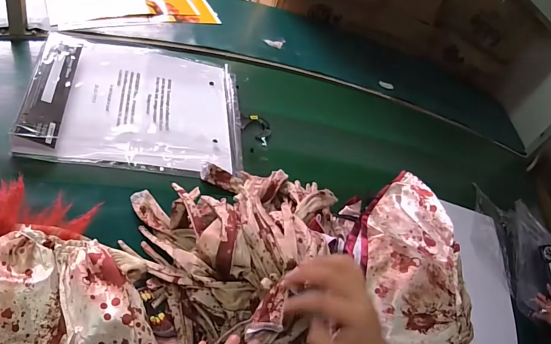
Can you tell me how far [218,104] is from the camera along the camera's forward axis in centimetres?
75.4

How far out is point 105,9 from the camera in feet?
2.68

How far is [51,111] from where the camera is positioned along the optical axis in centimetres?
55.5

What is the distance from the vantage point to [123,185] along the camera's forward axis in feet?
1.87

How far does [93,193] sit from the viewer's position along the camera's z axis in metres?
0.54

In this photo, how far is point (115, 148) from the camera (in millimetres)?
594

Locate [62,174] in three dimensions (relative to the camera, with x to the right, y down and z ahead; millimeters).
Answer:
(-343, -2, 540)

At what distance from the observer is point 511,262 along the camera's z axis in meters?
0.90

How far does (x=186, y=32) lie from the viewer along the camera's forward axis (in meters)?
0.89

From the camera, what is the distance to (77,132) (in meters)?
0.58

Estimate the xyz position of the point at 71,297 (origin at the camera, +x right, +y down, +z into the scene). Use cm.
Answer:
(-22.6, 14.2, 36.1)

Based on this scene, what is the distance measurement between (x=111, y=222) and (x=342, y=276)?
35.7cm

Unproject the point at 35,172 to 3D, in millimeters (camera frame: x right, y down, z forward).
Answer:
(-398, -9, 539)
